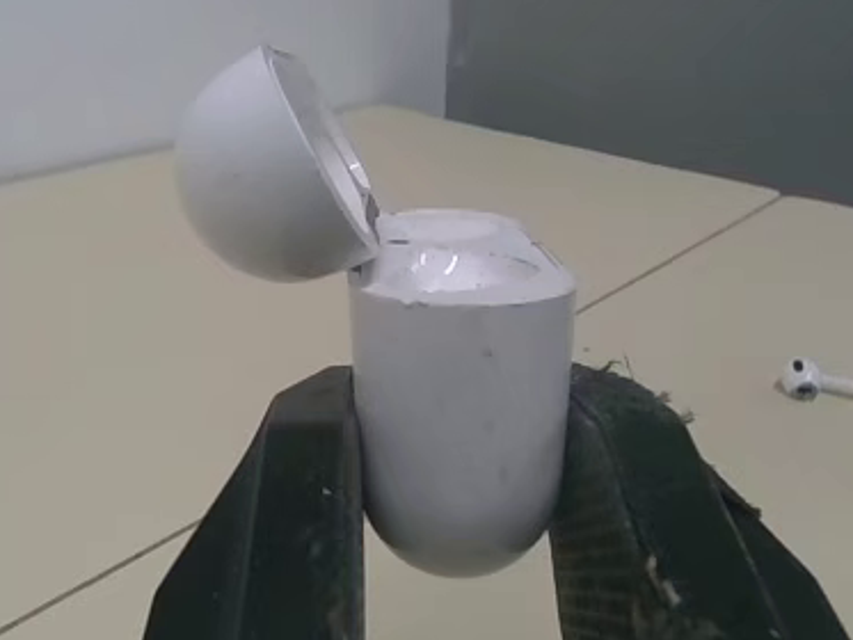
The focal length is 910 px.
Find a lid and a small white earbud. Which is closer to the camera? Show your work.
Lid: at (270, 172), depth ≈ 7.4 cm
Small white earbud: at (803, 382), depth ≈ 34.6 cm
Depths: 7.4 < 34.6
Answer: lid
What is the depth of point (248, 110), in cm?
7.5
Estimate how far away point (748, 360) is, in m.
0.38
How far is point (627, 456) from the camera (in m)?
0.07
